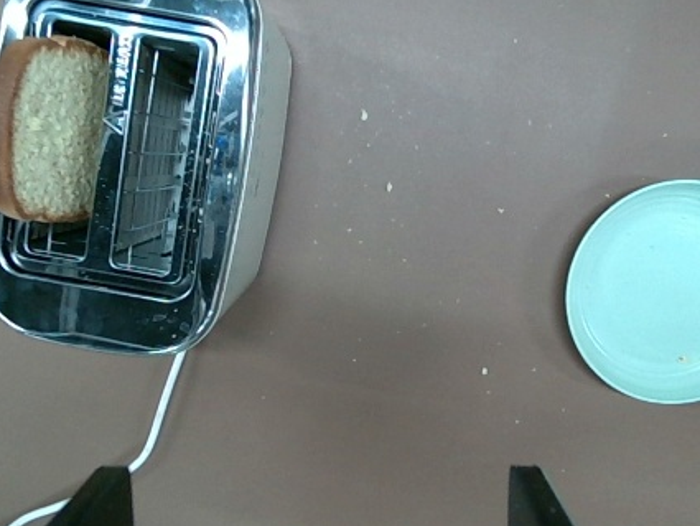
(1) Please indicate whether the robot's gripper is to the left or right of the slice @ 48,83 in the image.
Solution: Right
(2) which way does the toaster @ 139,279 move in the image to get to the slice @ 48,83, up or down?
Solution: Up
